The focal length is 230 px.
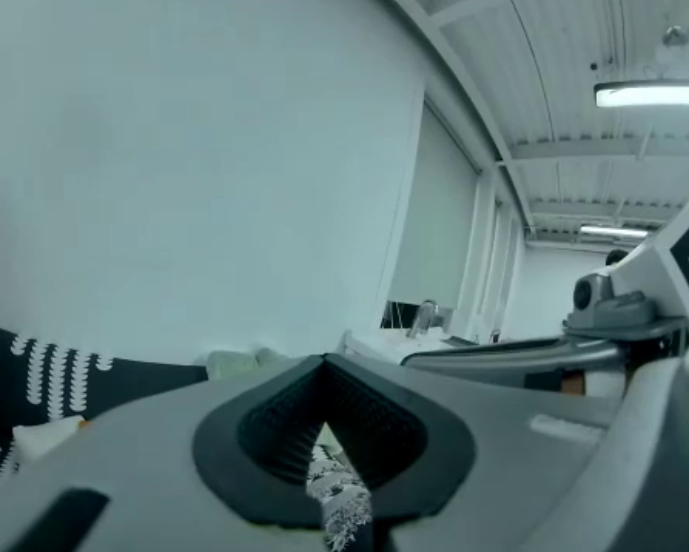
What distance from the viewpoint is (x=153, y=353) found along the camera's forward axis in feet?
1.837

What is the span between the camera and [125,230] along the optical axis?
0.465 meters

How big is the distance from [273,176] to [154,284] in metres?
0.518

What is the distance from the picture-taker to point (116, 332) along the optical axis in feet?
1.581

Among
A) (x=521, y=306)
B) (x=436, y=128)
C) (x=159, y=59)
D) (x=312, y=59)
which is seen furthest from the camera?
(x=521, y=306)

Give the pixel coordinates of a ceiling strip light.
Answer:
(665, 96)

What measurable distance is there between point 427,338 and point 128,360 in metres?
1.496

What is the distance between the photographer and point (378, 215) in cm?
109.9

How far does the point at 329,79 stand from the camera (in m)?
0.785

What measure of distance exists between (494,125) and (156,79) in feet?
8.386

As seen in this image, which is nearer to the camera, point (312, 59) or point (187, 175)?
point (187, 175)

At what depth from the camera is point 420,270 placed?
5.664ft

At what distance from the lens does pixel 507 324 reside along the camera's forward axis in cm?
315.0

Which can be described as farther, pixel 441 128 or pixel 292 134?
pixel 441 128

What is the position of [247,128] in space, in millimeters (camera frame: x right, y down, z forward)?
(-314, -485, 630)

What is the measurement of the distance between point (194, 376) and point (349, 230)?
0.800m

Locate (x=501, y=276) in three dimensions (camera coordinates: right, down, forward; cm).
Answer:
(204.0, 5.0, 279.5)

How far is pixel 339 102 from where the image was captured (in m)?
0.845
